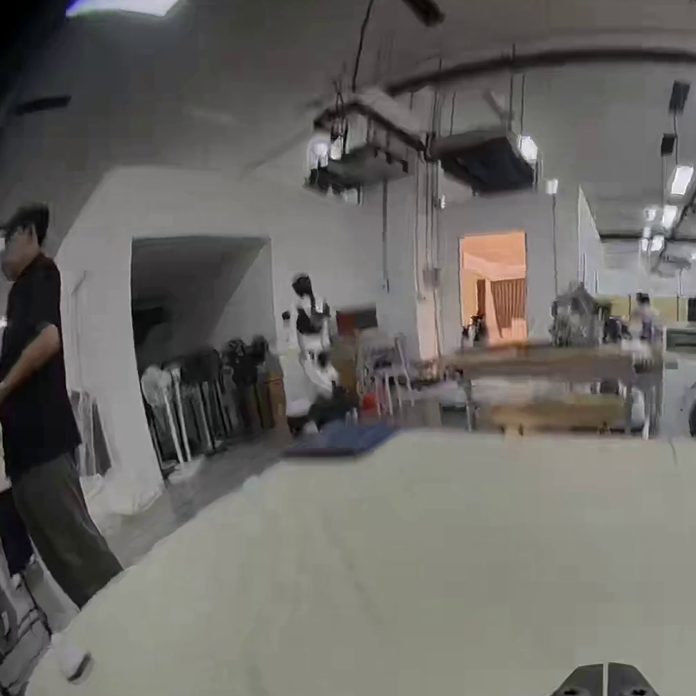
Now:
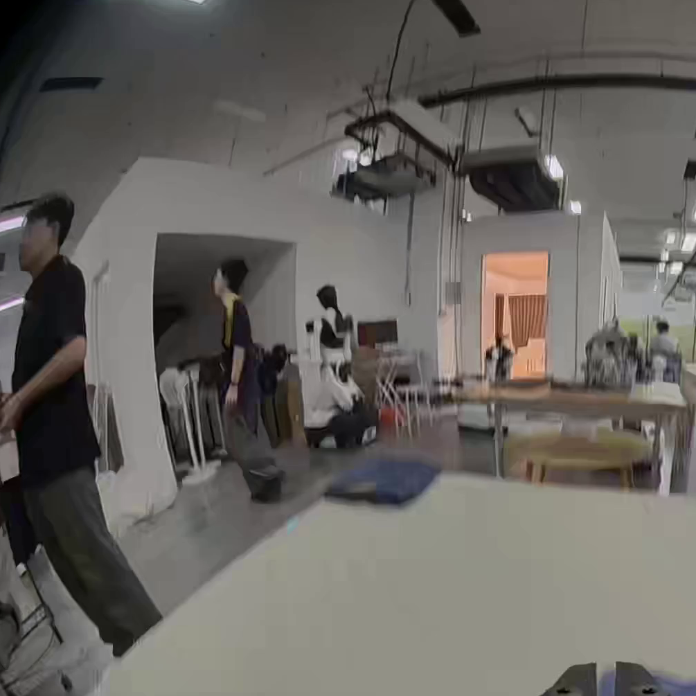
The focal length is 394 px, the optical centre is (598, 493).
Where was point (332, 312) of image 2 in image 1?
[308, 300]
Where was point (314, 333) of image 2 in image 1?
[290, 322]
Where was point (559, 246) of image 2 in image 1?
[535, 225]
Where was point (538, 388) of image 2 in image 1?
[504, 351]
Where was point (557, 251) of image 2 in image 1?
[533, 229]
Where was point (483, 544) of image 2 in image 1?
[429, 485]
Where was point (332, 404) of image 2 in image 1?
[312, 392]
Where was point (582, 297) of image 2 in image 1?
[561, 274]
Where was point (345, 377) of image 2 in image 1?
[324, 363]
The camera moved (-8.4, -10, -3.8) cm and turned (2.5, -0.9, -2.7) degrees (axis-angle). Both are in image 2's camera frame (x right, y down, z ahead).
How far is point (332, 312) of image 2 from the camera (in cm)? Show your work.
Match in image 1: (308, 300)
Lens distortion: too large to triangulate
Depth ≈ 281.1 cm
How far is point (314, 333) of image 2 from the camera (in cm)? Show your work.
Match in image 1: (290, 322)
Lens distortion: too large to triangulate
Depth ≈ 270.6 cm
